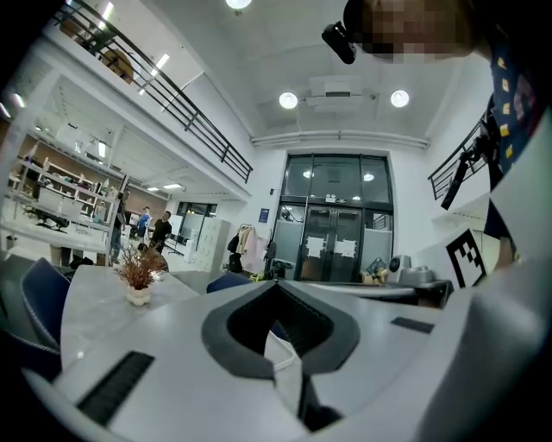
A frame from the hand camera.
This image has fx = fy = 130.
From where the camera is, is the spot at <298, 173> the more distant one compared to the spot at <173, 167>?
Yes.
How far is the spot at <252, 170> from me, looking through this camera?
Estimated at 4.61 m.
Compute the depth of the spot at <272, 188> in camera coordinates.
Somewhere near 4.13 m.
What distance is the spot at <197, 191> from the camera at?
That's 4.66 m.
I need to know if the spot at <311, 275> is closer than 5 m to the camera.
Yes.
